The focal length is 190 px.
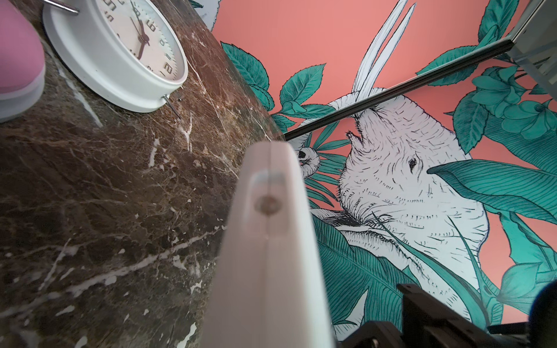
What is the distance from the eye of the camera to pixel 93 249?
149 mm

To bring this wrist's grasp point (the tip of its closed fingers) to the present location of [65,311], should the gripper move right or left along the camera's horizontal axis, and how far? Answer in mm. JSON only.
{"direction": "left", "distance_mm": 134}

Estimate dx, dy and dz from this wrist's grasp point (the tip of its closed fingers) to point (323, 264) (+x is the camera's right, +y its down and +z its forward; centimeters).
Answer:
(21.0, 31.7, 70.4)

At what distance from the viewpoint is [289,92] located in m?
0.795

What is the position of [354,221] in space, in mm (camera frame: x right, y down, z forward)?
(336, 208, 802)

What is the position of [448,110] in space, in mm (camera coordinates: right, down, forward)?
(710, -218, 788)

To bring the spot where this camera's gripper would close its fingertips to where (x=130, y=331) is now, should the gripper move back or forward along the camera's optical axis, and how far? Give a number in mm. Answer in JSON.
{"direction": "back", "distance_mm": 33}

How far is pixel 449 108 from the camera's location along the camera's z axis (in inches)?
31.00

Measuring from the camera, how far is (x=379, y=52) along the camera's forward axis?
0.717 meters

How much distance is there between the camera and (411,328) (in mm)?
66

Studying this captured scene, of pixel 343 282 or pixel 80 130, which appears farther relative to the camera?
pixel 343 282

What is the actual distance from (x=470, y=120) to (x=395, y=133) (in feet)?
0.814

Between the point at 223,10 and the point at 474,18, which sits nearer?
the point at 223,10

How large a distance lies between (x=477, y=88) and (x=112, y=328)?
119.0cm

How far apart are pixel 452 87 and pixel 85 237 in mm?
1163

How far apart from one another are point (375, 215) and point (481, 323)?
1.267 feet

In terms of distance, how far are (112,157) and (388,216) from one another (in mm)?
854

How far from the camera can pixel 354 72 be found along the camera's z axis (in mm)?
772

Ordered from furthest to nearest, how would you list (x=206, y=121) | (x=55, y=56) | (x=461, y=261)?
(x=461, y=261), (x=206, y=121), (x=55, y=56)

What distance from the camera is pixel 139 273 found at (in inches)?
6.87

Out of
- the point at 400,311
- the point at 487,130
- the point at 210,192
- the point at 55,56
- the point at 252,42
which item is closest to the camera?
the point at 400,311

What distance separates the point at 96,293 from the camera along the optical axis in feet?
0.469

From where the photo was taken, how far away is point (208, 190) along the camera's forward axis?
0.297 m

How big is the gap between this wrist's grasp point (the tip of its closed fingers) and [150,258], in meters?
0.151

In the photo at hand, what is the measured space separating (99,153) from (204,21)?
48.4cm

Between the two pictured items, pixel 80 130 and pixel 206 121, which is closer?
pixel 80 130

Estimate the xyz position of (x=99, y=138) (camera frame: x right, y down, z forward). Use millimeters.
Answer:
(-157, -25, 177)
